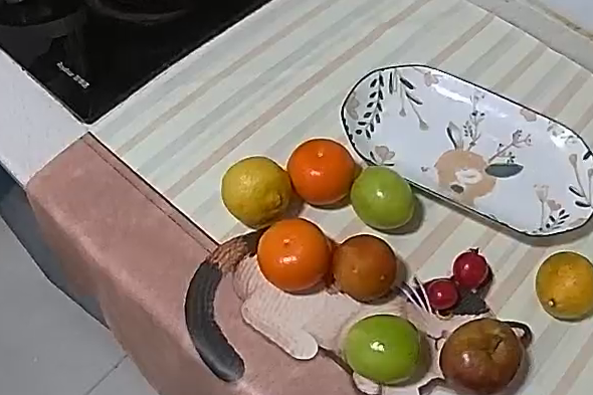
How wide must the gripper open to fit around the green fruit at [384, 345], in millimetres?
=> 62 mm
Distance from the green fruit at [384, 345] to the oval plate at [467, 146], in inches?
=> 10.0 in
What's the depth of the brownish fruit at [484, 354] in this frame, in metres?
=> 0.459 m
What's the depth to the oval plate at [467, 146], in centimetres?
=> 61.7 cm
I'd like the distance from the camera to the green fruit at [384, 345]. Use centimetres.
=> 47.3 cm
